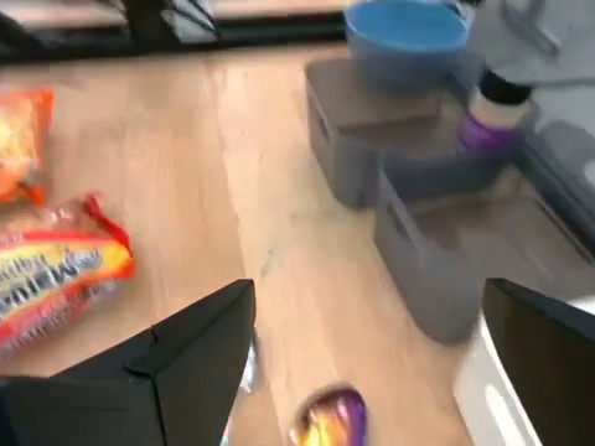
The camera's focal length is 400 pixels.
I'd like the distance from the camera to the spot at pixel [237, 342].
9.3 centimeters
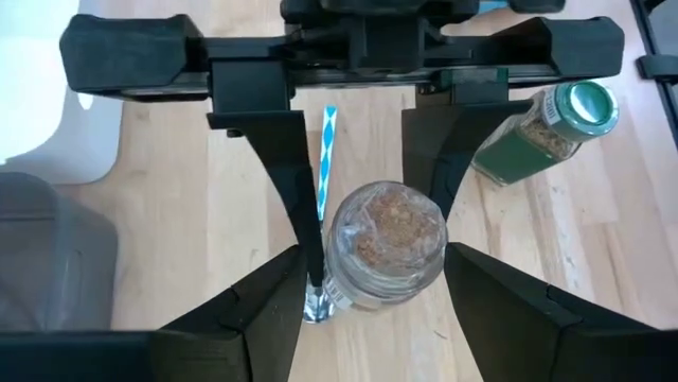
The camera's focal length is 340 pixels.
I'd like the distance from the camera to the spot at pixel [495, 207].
30.7 centimeters
